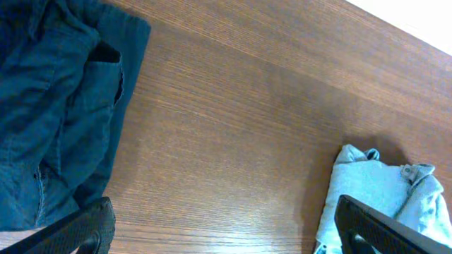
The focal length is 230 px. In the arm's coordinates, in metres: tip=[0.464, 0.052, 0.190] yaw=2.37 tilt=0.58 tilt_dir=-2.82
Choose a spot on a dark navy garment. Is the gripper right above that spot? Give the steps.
Dark navy garment: pixel (73, 41)
Going straight down, the gripper lands at: (178, 162)
Gap right in the picture ≈ -0.093 m
Gap up in the picture ≈ 0.105 m
Picture right, in the arm's axes = (cos(yaw), sin(yaw)) = (cos(2.37), sin(2.37)) = (-0.717, 0.697)
Picture up, in the arm's axes = (-sin(yaw), cos(yaw)) = (-0.697, -0.717)
Move = gap right × picture right + gap up × picture up = -0.093 × (-0.717, 0.697) + 0.105 × (-0.697, -0.717) = (-0.007, -0.140) m
Goal = tip + move = (0.464, 0.052) + (-0.007, -0.140) = (0.457, -0.088) m
Distance to move = √((-0.007)² + (-0.140)²) = 0.140 m
Lined up (within 0.02 m)? 0.140 ≥ 0.02, so no
